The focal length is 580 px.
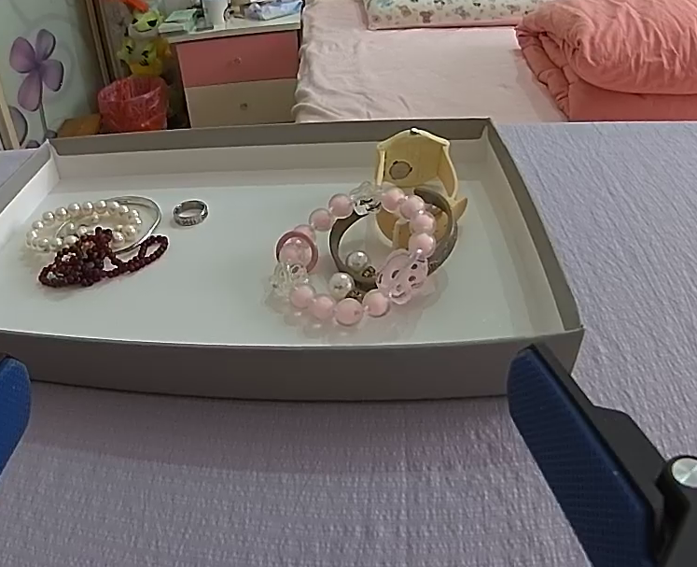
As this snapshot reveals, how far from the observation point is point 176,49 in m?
1.836

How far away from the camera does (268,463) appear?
0.215m

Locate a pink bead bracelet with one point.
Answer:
(356, 269)

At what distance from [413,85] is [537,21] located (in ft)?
1.197

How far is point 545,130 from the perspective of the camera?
42.8 cm

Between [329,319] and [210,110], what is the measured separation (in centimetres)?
189.2

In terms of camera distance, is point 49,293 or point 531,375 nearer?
point 531,375

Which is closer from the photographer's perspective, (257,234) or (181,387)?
(181,387)

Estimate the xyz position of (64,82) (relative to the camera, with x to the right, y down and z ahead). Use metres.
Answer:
(-1.032, -0.715, 1.826)

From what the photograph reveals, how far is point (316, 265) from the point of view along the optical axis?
0.305 metres

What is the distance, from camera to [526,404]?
0.335ft

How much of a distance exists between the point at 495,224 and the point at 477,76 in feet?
3.775

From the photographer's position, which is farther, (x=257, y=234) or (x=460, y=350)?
(x=257, y=234)

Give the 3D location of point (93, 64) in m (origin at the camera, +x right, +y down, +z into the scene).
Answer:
(-1.031, -0.873, 2.054)

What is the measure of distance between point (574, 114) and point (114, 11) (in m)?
1.691

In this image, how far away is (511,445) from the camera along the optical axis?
8.53 inches

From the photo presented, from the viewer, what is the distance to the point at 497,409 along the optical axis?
23.0cm

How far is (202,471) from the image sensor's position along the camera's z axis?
0.696 ft

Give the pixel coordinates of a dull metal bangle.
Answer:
(436,227)
